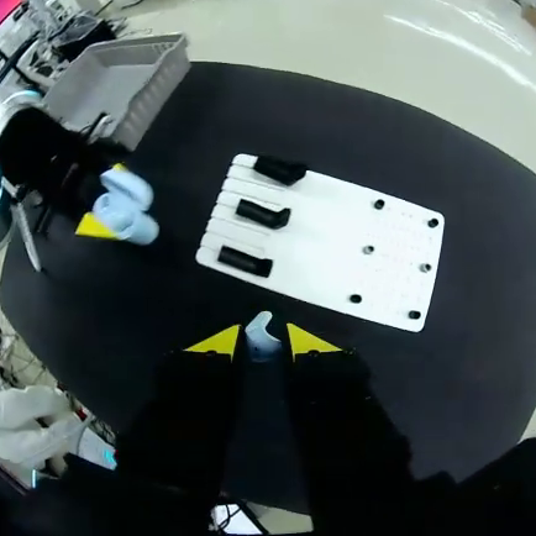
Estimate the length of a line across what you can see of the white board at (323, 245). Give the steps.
Physical size ≈ 15.6 cm
Opposite edges: (306, 302), (343, 181)
Apparent size = √((343 − 306)² + (302 − 181)²) = 127 px
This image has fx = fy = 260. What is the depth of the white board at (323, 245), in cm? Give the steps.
Distance = focal length × physical size / apparent size = 260 × 15.6 / 127 = 31.9 cm
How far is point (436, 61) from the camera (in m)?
0.418
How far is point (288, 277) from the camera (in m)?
0.301
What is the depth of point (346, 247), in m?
0.301
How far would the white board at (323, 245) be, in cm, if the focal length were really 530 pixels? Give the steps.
Distance = focal length × physical size / apparent size = 530 × 15.6 / 127 = 65.1 cm
